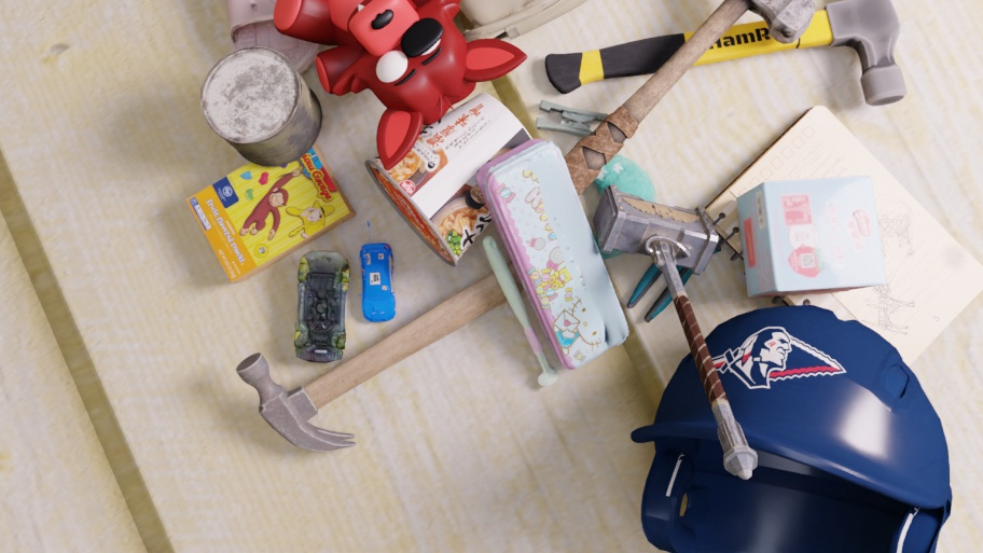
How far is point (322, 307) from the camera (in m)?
0.905
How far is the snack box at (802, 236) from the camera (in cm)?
84.6
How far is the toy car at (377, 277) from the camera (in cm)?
90.9
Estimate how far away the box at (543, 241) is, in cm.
86.6
